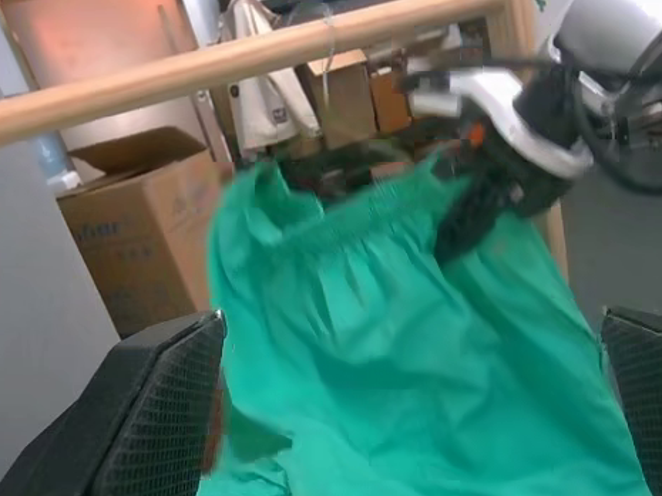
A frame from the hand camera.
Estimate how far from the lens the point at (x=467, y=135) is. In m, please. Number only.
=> 0.330
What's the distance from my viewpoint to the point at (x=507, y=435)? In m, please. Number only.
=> 0.366
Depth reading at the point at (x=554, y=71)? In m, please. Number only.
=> 0.298
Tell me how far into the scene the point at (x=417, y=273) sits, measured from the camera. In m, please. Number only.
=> 0.382
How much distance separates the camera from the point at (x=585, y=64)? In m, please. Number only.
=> 0.287
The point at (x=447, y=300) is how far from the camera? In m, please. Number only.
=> 0.375
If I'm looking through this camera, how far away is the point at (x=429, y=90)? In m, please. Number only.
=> 0.332
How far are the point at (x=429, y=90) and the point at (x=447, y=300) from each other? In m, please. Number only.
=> 0.138
